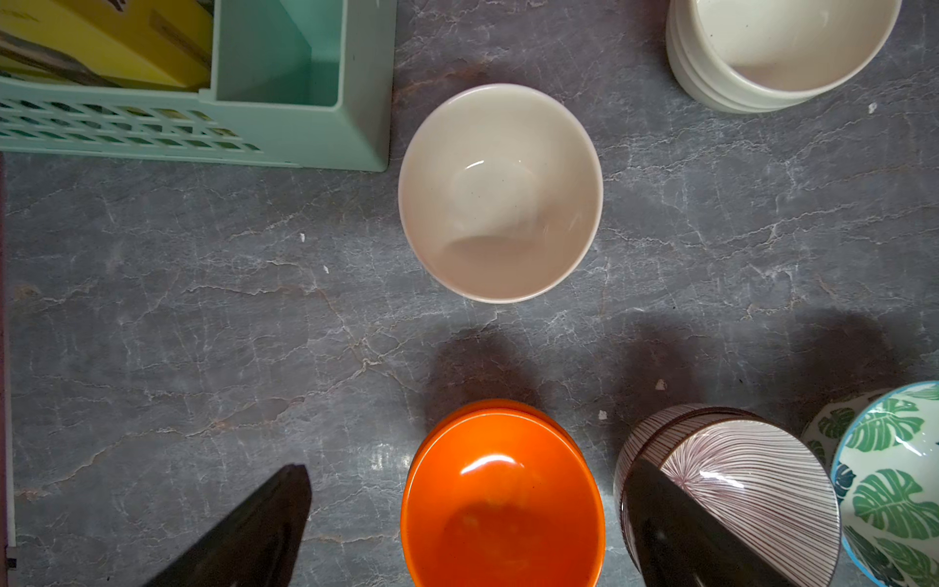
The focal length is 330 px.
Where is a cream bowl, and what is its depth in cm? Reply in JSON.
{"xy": [500, 182], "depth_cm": 23.6}
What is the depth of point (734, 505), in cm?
21.4
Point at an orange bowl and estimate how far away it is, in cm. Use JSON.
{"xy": [500, 506], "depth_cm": 22.5}
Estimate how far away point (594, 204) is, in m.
0.186
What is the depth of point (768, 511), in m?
0.203
